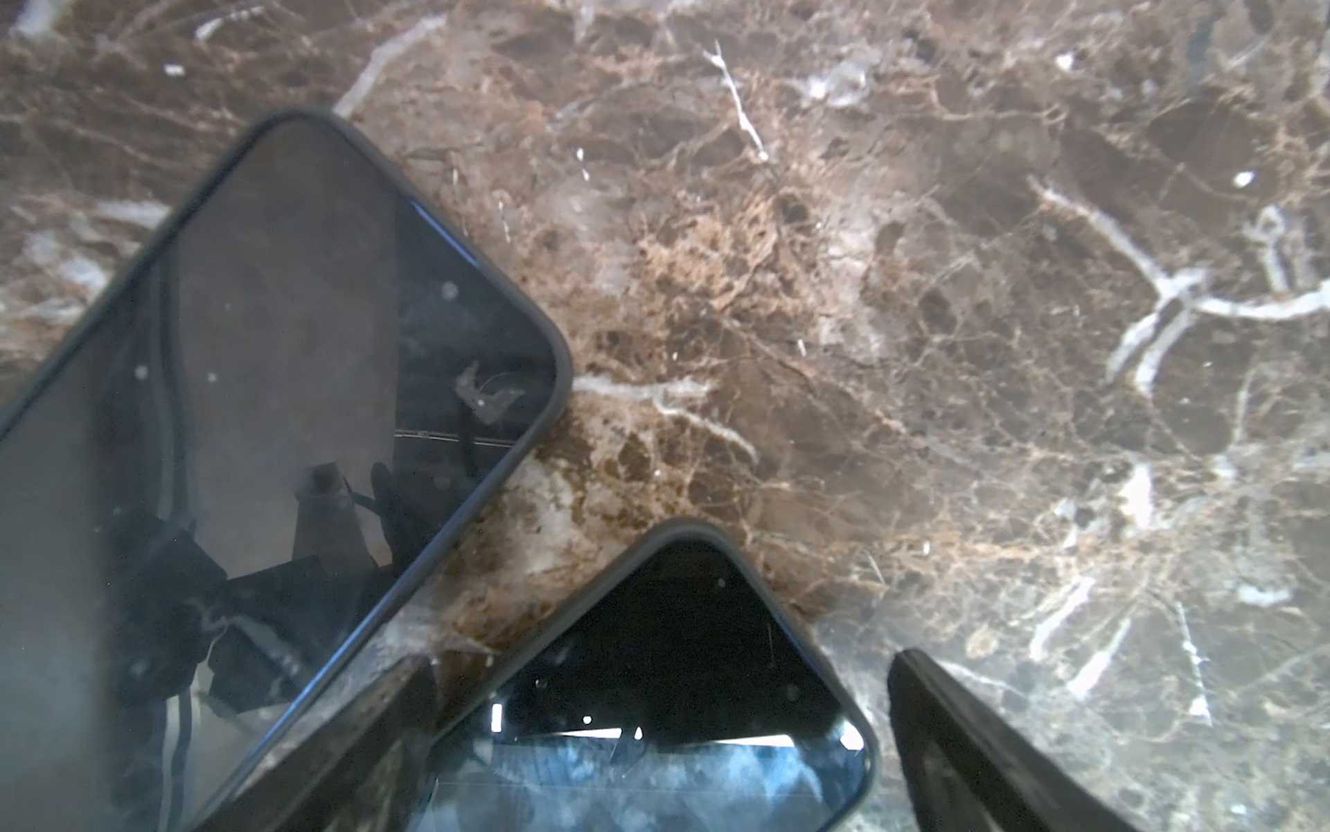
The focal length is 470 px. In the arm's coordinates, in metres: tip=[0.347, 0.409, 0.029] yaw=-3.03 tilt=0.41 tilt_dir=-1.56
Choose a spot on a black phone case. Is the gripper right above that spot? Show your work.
Black phone case: at (173, 223)
Where the gripper would land: (658, 653)
Gap right in the picture ≈ -0.089 m
Gap up in the picture ≈ 0.083 m
Picture right, in the arm's axes = (cos(yaw), sin(yaw)) = (cos(-3.03), sin(-3.03)) = (-0.994, -0.111)
Picture up, in the arm's axes = (-sin(yaw), cos(yaw)) = (0.111, -0.994)
Move = gap right × picture right + gap up × picture up = -0.089 × (-0.994, -0.111) + 0.083 × (0.111, -0.994) = (0.098, -0.073) m
Goal = tip + move = (0.347, 0.409) + (0.098, -0.073) = (0.445, 0.336) m
Length of the move = √(0.098² + (-0.073)²) = 0.122 m
Lined up (within 0.02 m)? 0.122 ≥ 0.02, so no
